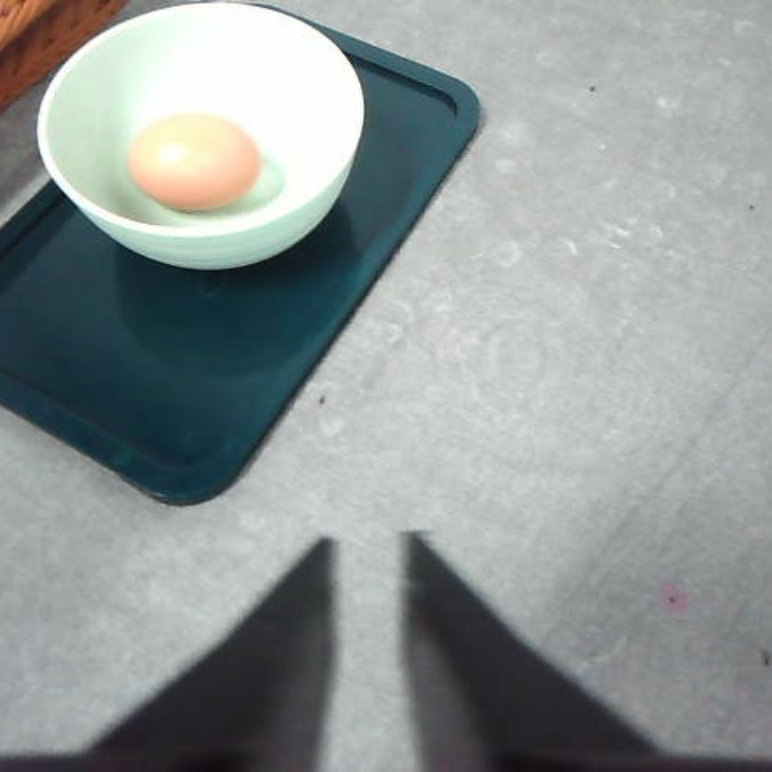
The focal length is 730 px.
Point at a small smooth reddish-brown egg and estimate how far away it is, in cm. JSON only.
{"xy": [195, 161], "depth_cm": 31.7}
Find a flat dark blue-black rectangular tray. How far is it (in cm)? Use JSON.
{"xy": [195, 362], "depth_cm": 31.6}
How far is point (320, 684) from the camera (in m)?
0.099
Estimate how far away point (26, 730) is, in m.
0.253
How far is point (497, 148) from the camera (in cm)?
38.2
